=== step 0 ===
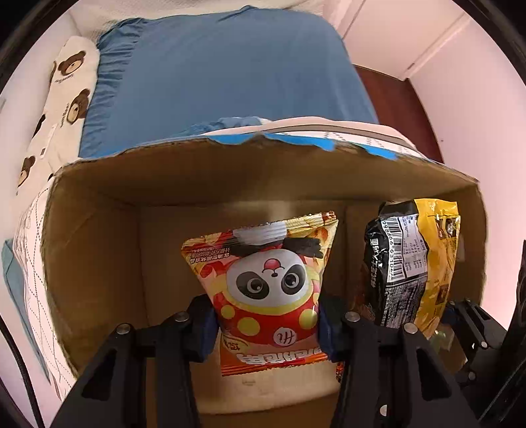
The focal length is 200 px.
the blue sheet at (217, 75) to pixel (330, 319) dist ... 73.7 centimeters
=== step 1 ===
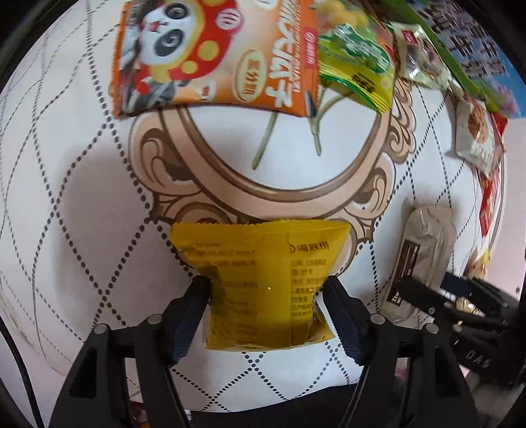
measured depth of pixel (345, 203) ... 13.1 centimeters
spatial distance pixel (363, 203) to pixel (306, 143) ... 6.1 centimeters
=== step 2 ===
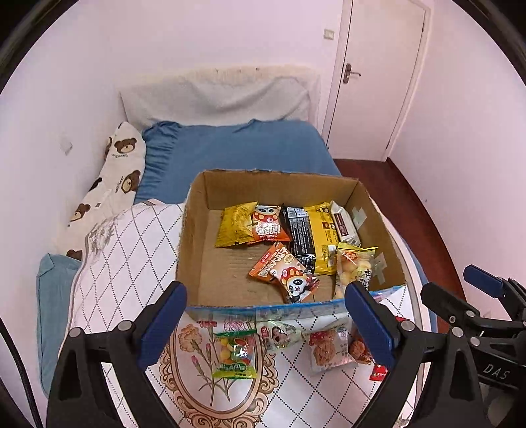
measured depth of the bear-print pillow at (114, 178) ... 91.2 centimeters
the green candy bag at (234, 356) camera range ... 25.3 centimeters
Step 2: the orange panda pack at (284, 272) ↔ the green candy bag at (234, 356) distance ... 15.7 centimeters
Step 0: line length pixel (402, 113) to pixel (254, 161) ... 182.6 centimeters
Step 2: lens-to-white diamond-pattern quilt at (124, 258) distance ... 34.4 centimeters
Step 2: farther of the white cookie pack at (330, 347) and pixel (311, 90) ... pixel (311, 90)
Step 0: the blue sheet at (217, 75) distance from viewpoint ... 56.8 centimeters
